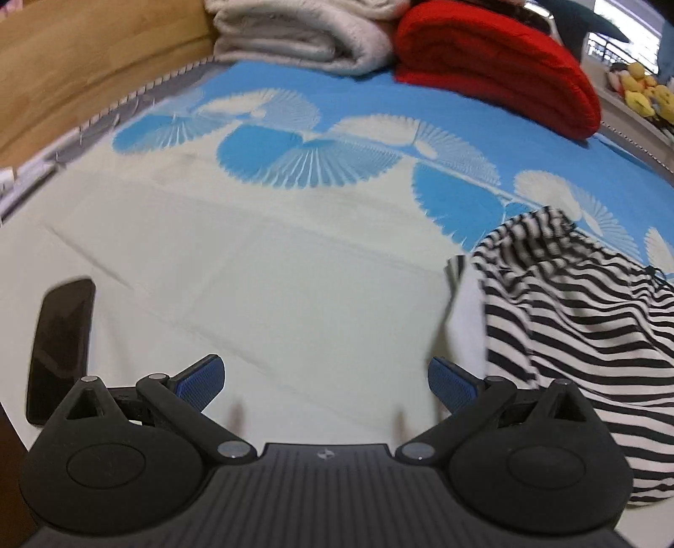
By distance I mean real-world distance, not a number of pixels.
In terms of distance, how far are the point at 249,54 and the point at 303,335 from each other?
0.871 m

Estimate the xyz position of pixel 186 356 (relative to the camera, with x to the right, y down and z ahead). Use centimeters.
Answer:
(-11.5, 6.0, 23.0)

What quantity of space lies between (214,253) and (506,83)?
0.751 meters

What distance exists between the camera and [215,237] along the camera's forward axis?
31.1 cm

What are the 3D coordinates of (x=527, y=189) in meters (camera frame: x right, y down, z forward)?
(0.305, -0.143, 0.397)

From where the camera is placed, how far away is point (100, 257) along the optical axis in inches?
11.50

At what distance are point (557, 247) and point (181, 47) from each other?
1058 mm

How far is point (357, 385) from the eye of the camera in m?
0.223

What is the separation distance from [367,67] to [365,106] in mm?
215

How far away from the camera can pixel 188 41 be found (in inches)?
27.05

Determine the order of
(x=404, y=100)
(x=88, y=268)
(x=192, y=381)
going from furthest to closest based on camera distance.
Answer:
(x=404, y=100) → (x=88, y=268) → (x=192, y=381)

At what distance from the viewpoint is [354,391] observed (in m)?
0.219

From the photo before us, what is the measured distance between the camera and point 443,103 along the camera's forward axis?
1.923 ft

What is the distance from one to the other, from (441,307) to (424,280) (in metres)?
0.031

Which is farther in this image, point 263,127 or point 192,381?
point 263,127

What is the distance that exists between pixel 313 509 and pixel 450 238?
0.319 metres

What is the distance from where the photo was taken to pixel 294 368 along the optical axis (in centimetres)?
22.9

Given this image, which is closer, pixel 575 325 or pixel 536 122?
pixel 575 325

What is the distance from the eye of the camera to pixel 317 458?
2.28 inches

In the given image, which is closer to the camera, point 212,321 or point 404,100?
point 212,321

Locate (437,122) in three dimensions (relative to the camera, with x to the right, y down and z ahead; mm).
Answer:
(204, -302, 514)

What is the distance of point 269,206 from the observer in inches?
13.46

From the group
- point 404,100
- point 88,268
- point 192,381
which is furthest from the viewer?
point 404,100
